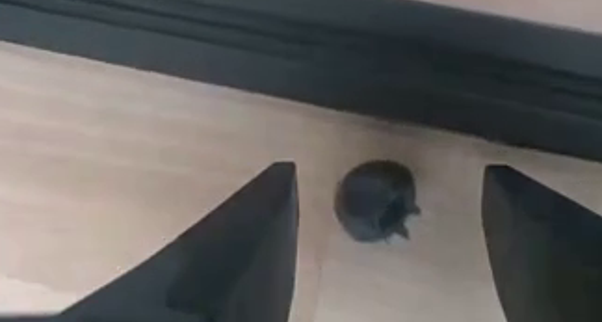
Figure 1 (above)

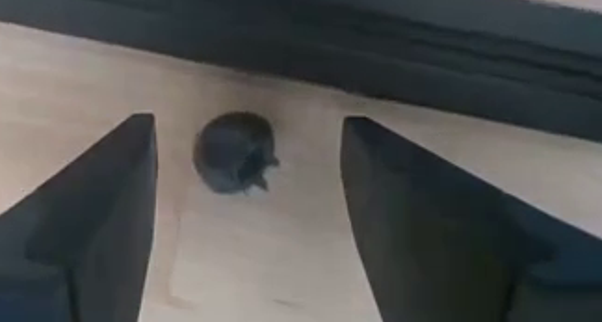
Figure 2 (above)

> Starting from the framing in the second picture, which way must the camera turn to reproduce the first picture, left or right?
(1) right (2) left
2
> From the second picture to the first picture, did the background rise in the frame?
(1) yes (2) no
2
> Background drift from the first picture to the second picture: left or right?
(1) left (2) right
1
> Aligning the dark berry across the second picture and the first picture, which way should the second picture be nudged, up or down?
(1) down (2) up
1
